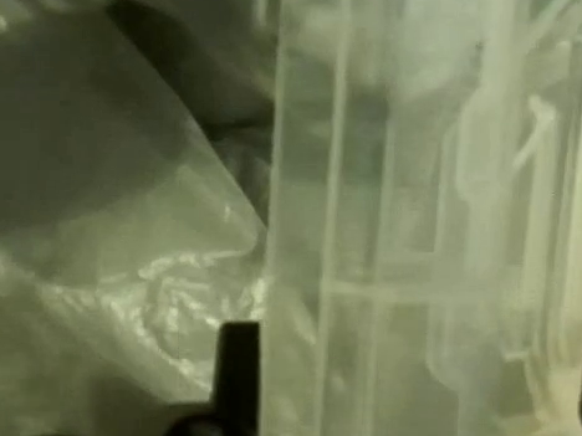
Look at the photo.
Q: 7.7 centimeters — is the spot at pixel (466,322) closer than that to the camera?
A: no
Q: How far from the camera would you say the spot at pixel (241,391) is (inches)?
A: approx. 5.2 inches
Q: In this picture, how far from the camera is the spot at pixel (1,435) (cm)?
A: approx. 14.3 centimeters
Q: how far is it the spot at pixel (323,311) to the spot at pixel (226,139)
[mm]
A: approx. 85 millimeters
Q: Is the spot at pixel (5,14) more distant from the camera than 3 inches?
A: yes
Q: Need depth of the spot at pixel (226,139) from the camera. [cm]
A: approx. 21.6 centimeters
